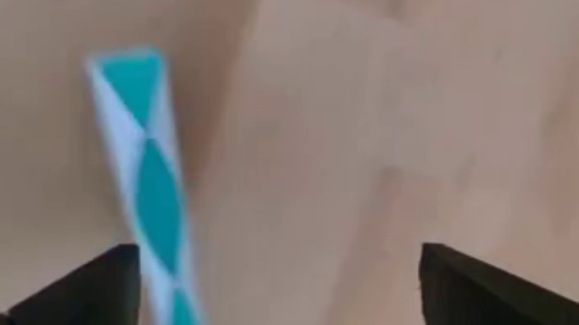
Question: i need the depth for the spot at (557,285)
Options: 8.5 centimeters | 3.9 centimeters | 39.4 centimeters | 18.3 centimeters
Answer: 18.3 centimeters

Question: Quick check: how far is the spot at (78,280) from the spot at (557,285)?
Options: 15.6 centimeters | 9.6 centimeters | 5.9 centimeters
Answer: 15.6 centimeters

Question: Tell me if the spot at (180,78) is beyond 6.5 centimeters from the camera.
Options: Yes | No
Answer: Yes

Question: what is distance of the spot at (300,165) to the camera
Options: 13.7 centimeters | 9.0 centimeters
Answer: 13.7 centimeters

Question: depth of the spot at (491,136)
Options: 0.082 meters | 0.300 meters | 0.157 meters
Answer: 0.157 meters

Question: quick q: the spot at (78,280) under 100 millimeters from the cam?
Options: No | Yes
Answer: Yes

